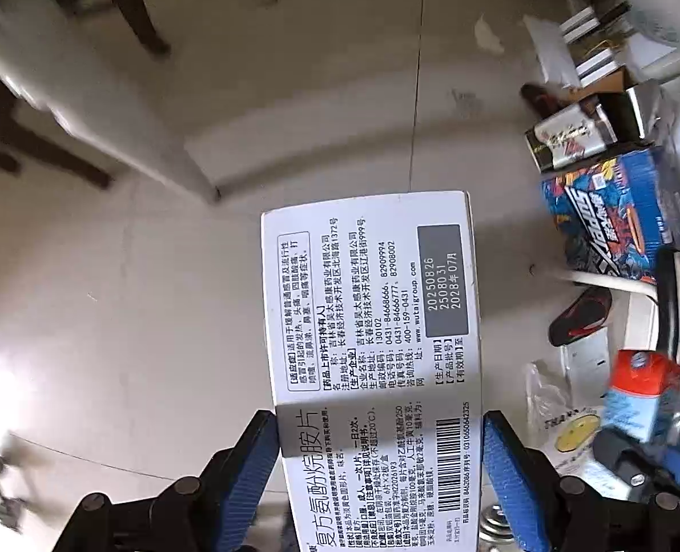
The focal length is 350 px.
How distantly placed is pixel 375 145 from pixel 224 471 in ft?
2.352

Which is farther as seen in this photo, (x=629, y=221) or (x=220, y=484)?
(x=629, y=221)

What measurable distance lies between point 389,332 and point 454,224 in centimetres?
3.5

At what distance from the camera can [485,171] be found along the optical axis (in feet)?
2.379

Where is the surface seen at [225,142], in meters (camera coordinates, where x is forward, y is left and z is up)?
(0.677, 0.246, 0.287)

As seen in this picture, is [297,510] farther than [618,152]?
No

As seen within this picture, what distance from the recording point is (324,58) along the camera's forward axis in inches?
27.42

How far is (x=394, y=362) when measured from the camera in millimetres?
91

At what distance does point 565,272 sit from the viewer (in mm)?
609

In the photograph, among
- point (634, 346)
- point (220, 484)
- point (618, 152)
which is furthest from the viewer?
point (634, 346)

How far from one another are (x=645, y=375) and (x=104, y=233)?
0.890m

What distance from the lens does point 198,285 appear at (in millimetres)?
670

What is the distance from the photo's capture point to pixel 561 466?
646 millimetres

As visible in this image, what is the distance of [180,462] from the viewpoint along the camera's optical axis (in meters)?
0.656

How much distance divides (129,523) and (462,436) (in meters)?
0.095

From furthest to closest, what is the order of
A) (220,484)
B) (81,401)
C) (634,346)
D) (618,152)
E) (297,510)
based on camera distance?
1. (634,346)
2. (81,401)
3. (618,152)
4. (297,510)
5. (220,484)

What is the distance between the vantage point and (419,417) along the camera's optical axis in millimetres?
90

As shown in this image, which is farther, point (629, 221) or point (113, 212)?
point (113, 212)

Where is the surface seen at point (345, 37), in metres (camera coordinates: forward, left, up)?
(0.701, 0.005, 0.581)

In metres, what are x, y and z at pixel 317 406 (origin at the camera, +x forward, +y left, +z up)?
(0.093, 0.007, -0.036)

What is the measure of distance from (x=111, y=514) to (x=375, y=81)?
32.69 inches

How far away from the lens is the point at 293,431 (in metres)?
0.095

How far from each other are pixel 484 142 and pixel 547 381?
60.1cm
